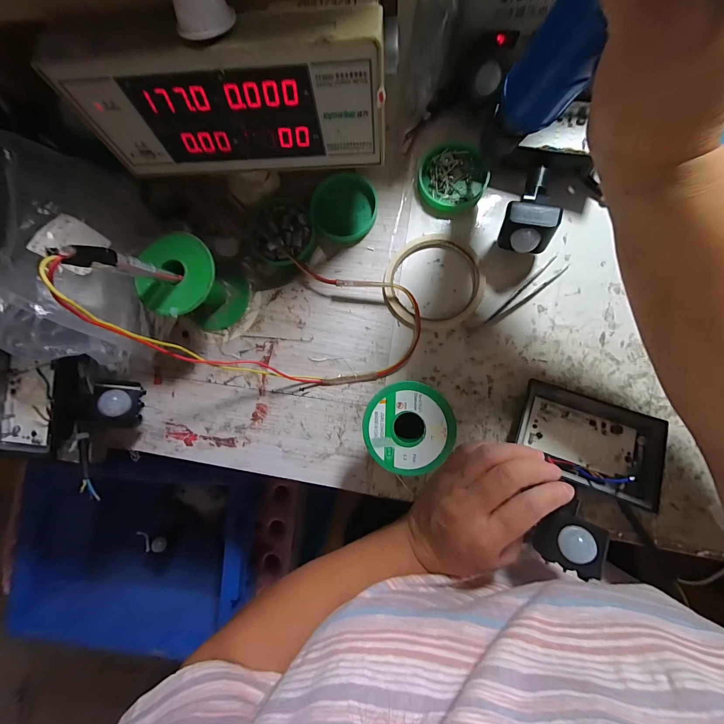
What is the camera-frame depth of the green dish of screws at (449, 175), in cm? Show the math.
Edges: (416, 178), (489, 178)
Real size across the line of sight ≈ 7.1 cm
Size in pixels = 489 - 416 = 73 px
Focal length ≈ 330 px
Depth = focal length · real size / size in pixels = 330 · 7.1 / 73 = 32.1 cm
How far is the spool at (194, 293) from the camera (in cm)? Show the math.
Edges: (138, 259), (250, 296)
Real size across the line of sight ≈ 10.8 cm
Size in pixels = √((250 - 138)² + (296 - 259)²) = 118 px
Depth = focal length · real size / size in pixels = 330 · 10.8 / 118 = 30.2 cm
